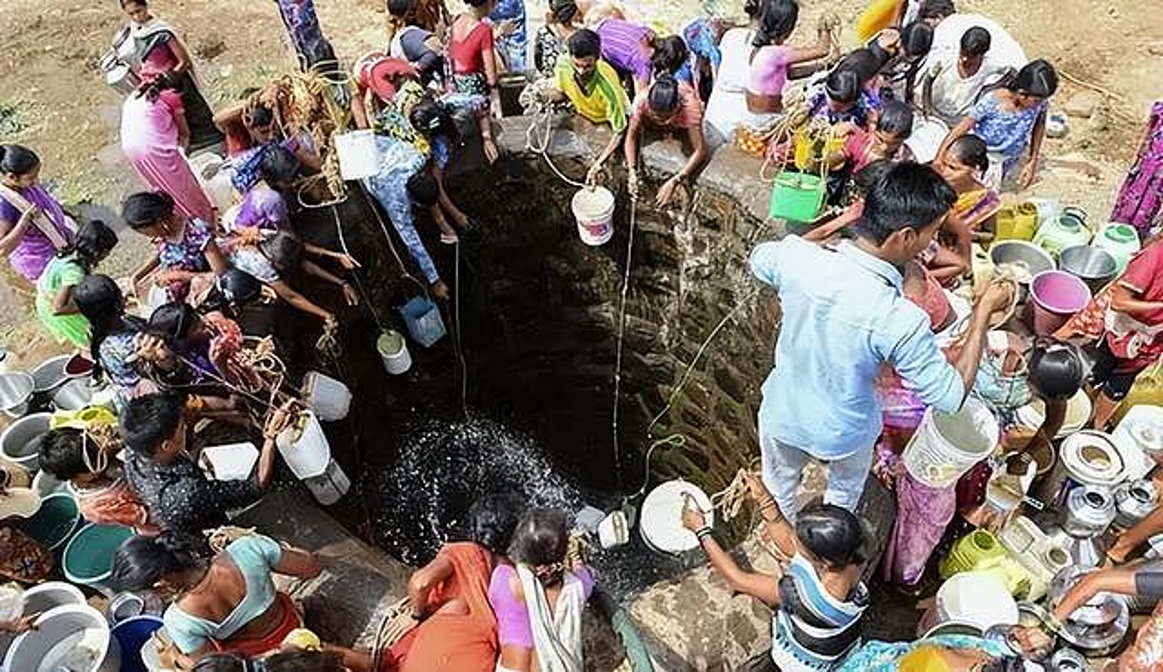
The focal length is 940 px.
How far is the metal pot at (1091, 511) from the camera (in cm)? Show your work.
Edge pixels: (1060, 515), (1116, 515)
Real span ~ 22.8 cm
Apparent span = 1116 - 1060 = 56 px
Depth = focal length * real span / apparent span = 940 * 22.8 / 56 = 382.7 cm
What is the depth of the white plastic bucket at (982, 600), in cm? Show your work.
Edge pixels: (935, 602), (1017, 602)
Real span ~ 30.7 cm
Apparent span = 1017 - 935 = 82 px
Depth = focal length * real span / apparent span = 940 * 30.7 / 82 = 351.9 cm
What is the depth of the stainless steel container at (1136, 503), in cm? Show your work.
Edge pixels: (1134, 481), (1134, 523)
Real span ~ 17.5 cm
Apparent span = 523 - 481 = 42 px
Depth = focal length * real span / apparent span = 940 * 17.5 / 42 = 391.7 cm
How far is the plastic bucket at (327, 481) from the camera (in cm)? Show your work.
Edge pixels: (312, 497), (345, 473)
Real span ~ 19.6 cm
Apparent span = sqrt((345 - 312)**2 + (497 - 473)**2) = 41 px
Depth = focal length * real span / apparent span = 940 * 19.6 / 41 = 449.4 cm
